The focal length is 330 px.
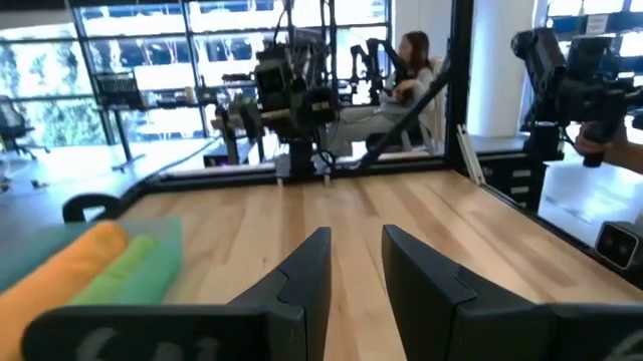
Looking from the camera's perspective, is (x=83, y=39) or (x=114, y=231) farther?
(x=83, y=39)

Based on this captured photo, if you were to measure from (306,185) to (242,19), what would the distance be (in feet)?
10.198

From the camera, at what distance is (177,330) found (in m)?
0.036

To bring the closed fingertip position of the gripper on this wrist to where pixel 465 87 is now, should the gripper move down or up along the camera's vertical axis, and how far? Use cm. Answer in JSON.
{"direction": "up", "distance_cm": 23.3}

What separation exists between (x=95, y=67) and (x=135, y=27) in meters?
0.588

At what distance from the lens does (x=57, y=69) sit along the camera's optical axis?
3259 mm

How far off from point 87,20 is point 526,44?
12.959 feet

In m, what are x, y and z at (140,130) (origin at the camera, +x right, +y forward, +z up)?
(-1.933, 3.393, 0.557)

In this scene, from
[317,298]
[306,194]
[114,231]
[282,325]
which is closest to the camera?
[282,325]

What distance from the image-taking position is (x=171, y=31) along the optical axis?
10.527 feet

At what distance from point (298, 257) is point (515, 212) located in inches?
22.12

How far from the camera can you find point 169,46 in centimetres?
324.8

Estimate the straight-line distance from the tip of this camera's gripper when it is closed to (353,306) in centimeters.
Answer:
24.6

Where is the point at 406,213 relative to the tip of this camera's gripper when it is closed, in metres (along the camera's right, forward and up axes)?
(0.128, 0.438, -0.030)

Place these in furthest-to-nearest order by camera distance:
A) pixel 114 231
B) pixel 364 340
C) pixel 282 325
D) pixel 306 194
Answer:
pixel 306 194 > pixel 114 231 > pixel 364 340 > pixel 282 325

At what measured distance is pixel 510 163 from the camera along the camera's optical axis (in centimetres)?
70.4

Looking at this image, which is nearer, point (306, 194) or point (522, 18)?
point (306, 194)

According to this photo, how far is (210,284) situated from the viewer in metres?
0.371

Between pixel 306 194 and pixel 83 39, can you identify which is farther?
pixel 83 39

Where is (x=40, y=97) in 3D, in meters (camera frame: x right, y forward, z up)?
(-2.930, 3.323, 0.891)

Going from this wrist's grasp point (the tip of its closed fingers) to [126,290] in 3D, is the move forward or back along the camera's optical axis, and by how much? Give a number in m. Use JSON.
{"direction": "forward", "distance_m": 0.208}

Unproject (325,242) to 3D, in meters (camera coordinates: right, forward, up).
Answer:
(0.000, 0.092, -0.017)

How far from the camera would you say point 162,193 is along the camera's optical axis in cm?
68.9

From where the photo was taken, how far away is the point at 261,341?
0.118ft

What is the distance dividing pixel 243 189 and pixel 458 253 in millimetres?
448

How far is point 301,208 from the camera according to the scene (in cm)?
58.2

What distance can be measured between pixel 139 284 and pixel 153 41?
3.608m
